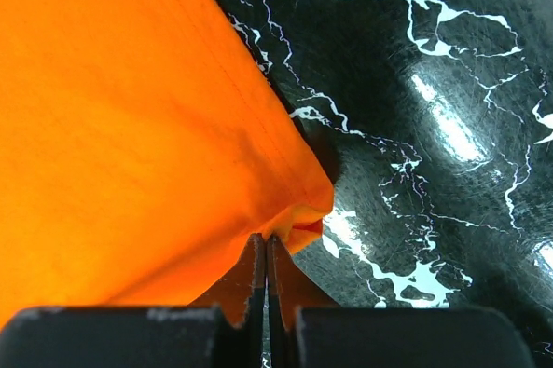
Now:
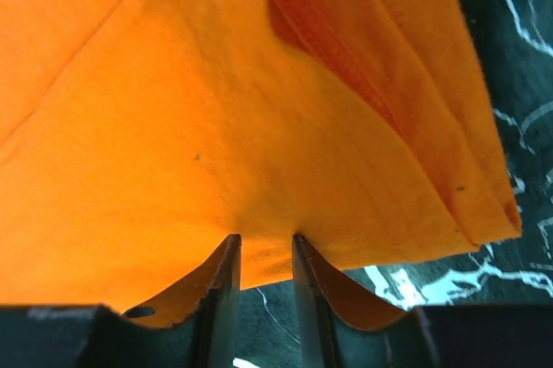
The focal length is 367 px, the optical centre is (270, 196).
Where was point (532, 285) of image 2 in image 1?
[308, 119]
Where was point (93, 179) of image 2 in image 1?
[2, 122]
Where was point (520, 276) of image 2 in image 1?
[296, 113]
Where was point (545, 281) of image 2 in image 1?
[313, 112]
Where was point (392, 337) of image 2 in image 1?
on the gripper
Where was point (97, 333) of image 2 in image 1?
on the gripper
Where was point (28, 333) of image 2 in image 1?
on the gripper
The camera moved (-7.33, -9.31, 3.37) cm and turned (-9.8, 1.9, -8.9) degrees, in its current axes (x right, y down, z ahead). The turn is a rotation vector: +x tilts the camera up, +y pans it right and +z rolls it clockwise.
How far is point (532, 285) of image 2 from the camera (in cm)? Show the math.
In image 1: (308, 119)
Lens distortion: small
Corrected for the turn = (308, 119) rotated by (9.8, -1.9, 8.9) degrees = (314, 57)
Shift in y = 57 - 285 = -228 px
Pixels from centre = 57 - 196 = -139 px
Depth = (focal length * move down - pixels from centre * move ahead) / shift = (367 * (-9.31) - (-139) * 3.37) / (-228) = (-3416.77 - (-468.43)) / (-228) = -2948.34 / (-228) = 12.9 cm
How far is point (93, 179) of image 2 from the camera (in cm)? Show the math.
In image 1: (2, 122)
Lens distortion: small
Corrected for the turn = (2, 122) rotated by (9.8, -1.9, 8.9) degrees = (-14, 5)
Shift in y = 5 - 179 = -174 px
Pixels from centre = 5 - 196 = -191 px
Depth = (focal length * move down - pixels from centre * move ahead) / shift = (367 * (-9.31) - (-191) * 3.37) / (-174) = (-3416.77 - (-643.67)) / (-174) = -2773.1 / (-174) = 15.9 cm
